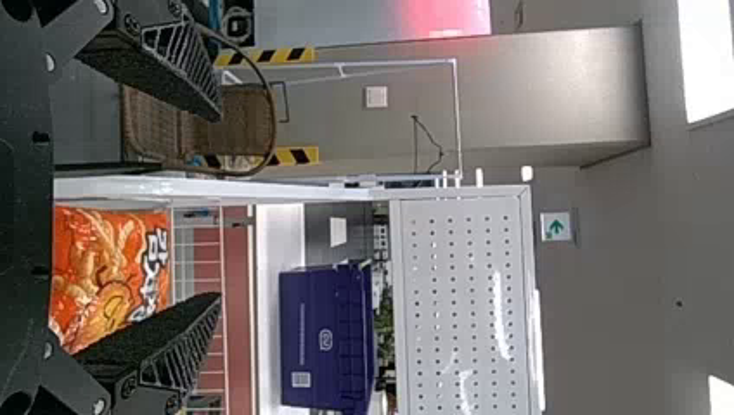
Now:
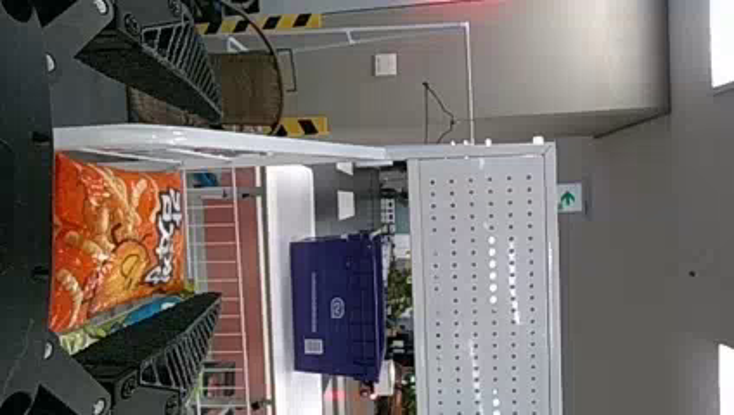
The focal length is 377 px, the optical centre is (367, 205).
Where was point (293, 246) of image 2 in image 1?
[282, 276]
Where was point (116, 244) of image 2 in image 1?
[100, 287]
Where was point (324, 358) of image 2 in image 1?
[312, 392]
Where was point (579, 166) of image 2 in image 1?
[566, 196]
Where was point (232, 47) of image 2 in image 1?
[227, 80]
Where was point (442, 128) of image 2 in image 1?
[431, 159]
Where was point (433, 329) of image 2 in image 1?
[415, 367]
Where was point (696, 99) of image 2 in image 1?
[675, 134]
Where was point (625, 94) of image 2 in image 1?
[607, 127]
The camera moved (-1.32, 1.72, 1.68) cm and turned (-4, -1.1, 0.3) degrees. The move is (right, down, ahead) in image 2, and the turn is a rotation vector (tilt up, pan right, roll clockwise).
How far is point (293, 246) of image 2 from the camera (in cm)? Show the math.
Match in image 1: (282, 276)
Lens distortion: small
With the camera's turn undone = (282, 276) rotated by (4, 1.1, -0.3) degrees = (291, 249)
Disparity in y = 249 - 246 = 3 px, too small to triangulate
Estimated depth ≈ 144.1 cm
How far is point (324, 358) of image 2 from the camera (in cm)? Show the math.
Match in image 1: (312, 392)
Lens distortion: small
With the camera's turn undone = (312, 392) rotated by (4, 1.1, -0.3) degrees = (322, 360)
Disparity in x = 322 - 324 = -2 px, too small to triangulate
Estimated depth ≈ 140.7 cm
